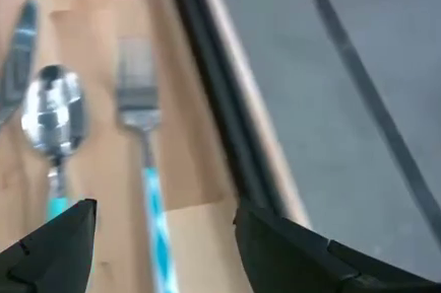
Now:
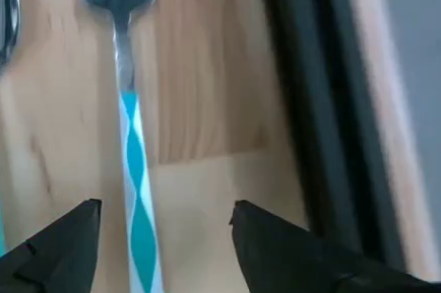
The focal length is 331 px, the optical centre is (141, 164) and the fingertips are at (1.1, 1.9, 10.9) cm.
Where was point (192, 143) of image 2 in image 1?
[185, 198]
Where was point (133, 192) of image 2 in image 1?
[154, 225]
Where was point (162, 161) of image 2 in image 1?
[169, 208]
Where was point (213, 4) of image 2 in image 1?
[189, 123]
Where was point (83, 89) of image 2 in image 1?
[120, 168]
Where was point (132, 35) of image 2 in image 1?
[148, 138]
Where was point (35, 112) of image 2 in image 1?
[90, 181]
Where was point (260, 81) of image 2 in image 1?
[217, 163]
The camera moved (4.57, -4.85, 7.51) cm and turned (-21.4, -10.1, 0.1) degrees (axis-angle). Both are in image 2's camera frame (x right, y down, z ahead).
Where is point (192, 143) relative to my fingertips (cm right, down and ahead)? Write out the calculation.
Match in image 1: (185, 198)
Lens distortion: small
Corrected for the turn = (185, 198) rotated by (21.4, 10.1, -0.1) degrees = (250, 70)
Disparity in y = 70 − 143 = -73 px
Pixels from centre = 70 − 164 = -94 px
Depth = (focal length × move down − pixels from centre × move ahead) / disparity = (331 × (-4.85) − (-94) × 7.51) / (-73) = (-1605.35 − (-705.94)) / (-73) = -899.41 / (-73) = 12.3 cm
Right of the camera = (x − centre x) × depth / focal length = (192 − 141) × 12.3 / 331 = 1.9 cm
Down from the camera = (y − centre y) × depth / focal length = (143 − 164) × 12.3 / 331 = -0.8 cm
From the fingertips = (right, down, depth) − fingertips = (1.9, -0.8, 12.3) − (1.1, 1.9, 10.9) = (0.8, -2.7, 1.4) cm
Would the fingertips close on that exact spot? no
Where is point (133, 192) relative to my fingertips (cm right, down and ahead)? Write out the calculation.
Match in image 1: (154, 225)
Lens distortion: small
Corrected for the turn = (154, 225) rotated by (21.4, 10.1, -0.1) degrees = (214, 99)
Disparity in y = 99 − 192 = -93 px
Pixels from centre = 99 − 164 = -65 px
Depth = (focal length × move down − pixels from centre × move ahead) / disparity = (331 × (-4.85) − (-65) × 7.51) / (-93) = (-1605.35 − (-488.15)) / (-93) = -1117.2 / (-93) = 12.0 cm
Right of the camera = (x − centre x) × depth / focal length = (133 − 141) × 12.0 / 331 = -0.3 cm
Down from the camera = (y − centre y) × depth / focal length = (192 − 164) × 12.0 / 331 = 1.0 cm
From the fingertips = (right, down, depth) − fingertips = (-0.3, 1.0, 12.0) − (1.1, 1.9, 10.9) = (-1.4, -0.9, 1.1) cm
Would the fingertips close on that exact spot? maybe
